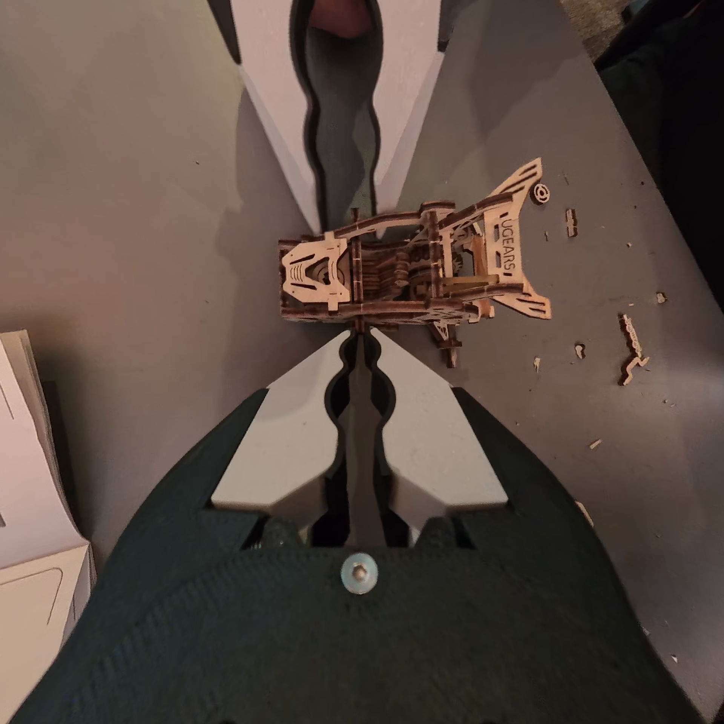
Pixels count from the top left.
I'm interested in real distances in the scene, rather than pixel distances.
Question: Measure the point at (x=527, y=154) to the point at (x=350, y=296), straight line.
Answer: 7.0 inches

Question: Does the point at (x=258, y=75) appear closer to the camera than the point at (x=669, y=209) in this picture?
Answer: yes

Question: Give the depth of the point at (x=470, y=313) relative to the camera.
Answer: 5.2 inches

Question: How far do you reckon the point at (x=632, y=202) is from the point at (x=470, y=313)?
Answer: 8.4 inches

